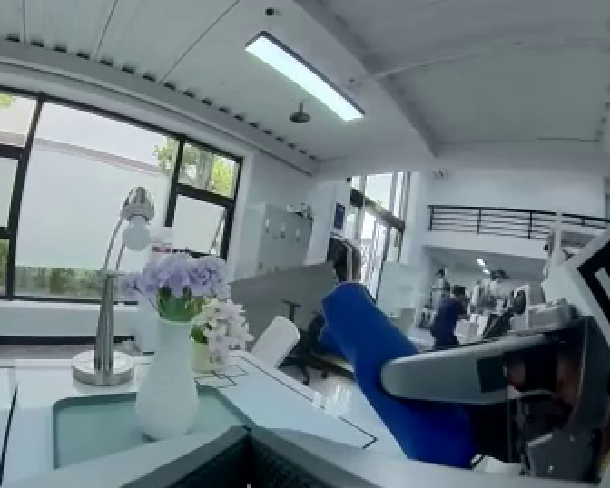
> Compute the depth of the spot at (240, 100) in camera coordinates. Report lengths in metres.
3.087 m
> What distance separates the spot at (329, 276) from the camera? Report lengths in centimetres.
388.9 cm
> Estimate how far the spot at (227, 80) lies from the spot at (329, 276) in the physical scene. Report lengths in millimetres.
2730 mm
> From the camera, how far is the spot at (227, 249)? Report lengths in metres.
3.820 m
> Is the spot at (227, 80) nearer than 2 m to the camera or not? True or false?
False
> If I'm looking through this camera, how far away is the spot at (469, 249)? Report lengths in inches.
196.2 in
